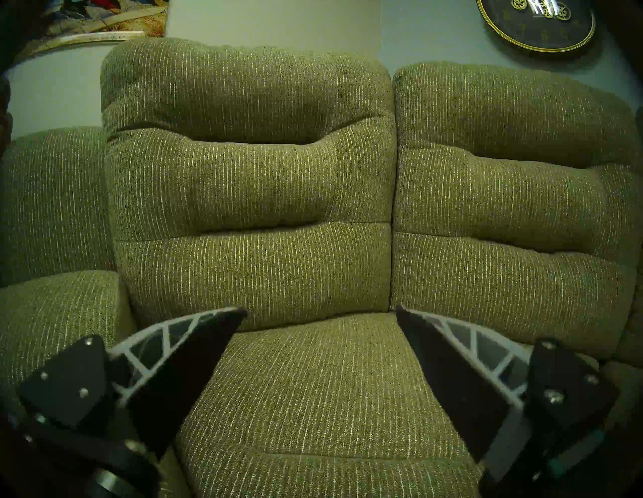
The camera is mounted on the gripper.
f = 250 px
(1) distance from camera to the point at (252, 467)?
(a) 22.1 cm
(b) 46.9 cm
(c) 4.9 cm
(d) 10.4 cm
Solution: a
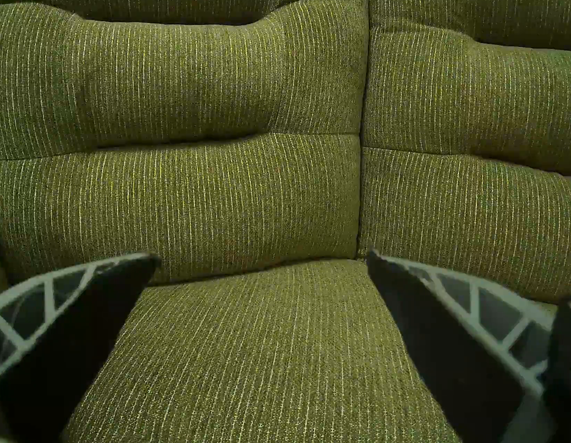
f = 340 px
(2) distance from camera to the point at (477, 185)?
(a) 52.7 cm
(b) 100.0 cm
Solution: a
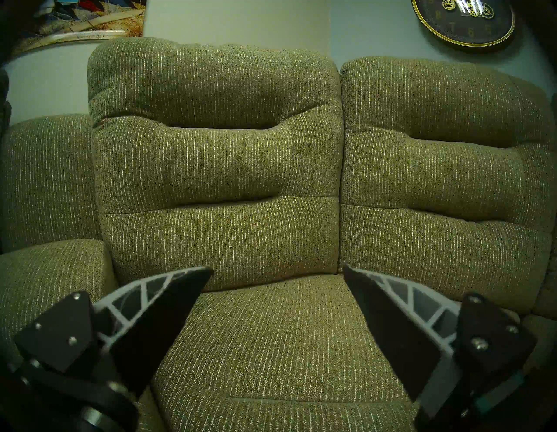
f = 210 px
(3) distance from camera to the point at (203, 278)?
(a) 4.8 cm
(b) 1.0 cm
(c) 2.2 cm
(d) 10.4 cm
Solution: d
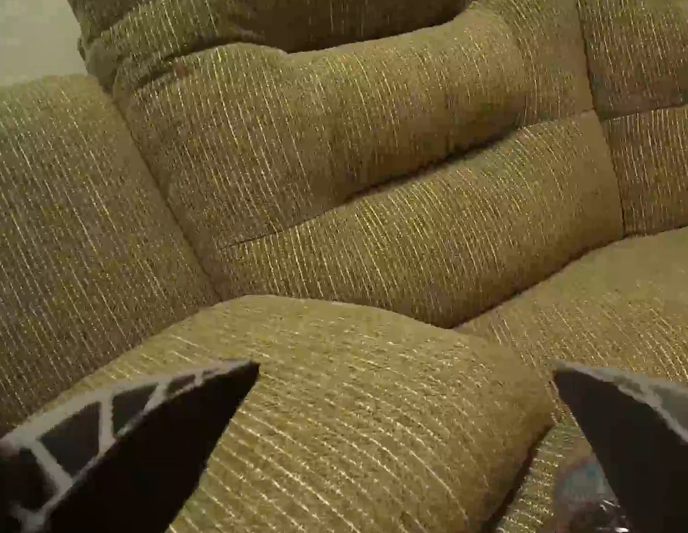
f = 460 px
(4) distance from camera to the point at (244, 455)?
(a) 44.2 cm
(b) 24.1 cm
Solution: b
